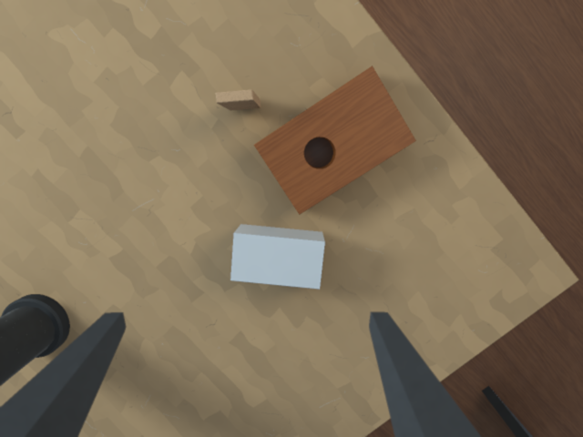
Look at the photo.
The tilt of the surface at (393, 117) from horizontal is 0 degrees.
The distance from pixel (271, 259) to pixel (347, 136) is 176 millimeters.
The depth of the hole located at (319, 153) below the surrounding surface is 35 millimeters.
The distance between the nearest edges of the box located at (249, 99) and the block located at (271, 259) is 151 millimeters.
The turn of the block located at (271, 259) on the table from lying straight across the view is 5 degrees.
